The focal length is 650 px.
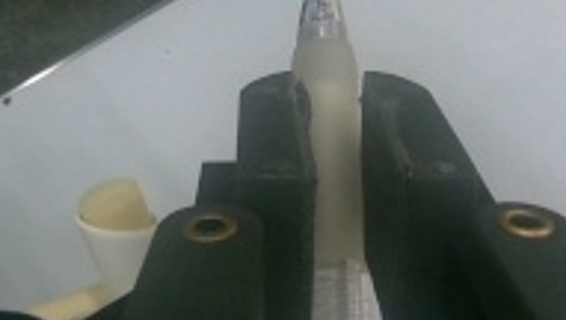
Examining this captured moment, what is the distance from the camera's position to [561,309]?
0.06 m

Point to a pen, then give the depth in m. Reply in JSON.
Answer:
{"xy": [330, 93], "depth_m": 0.101}

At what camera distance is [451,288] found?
0.08 meters

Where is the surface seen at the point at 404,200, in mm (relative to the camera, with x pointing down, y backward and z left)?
(5, -80, -15)

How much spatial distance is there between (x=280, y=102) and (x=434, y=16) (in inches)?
8.94

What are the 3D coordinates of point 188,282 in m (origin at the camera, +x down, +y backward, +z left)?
(0.012, -0.066, 0.010)

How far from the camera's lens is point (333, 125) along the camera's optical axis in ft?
0.33

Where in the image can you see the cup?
[117, 208]

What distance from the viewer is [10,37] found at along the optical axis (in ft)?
4.24

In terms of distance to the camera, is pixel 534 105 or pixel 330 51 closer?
pixel 330 51

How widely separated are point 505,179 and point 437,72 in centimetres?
5.9

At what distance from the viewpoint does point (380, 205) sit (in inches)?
3.46

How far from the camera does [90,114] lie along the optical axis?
28.6 cm

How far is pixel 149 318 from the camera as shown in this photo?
61 mm

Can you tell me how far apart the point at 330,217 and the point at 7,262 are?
0.19 m

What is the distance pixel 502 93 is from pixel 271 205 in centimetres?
22.1

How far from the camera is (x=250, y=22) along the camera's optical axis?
1.021 ft

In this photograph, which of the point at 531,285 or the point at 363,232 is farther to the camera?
the point at 363,232

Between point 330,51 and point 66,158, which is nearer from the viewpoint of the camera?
point 330,51
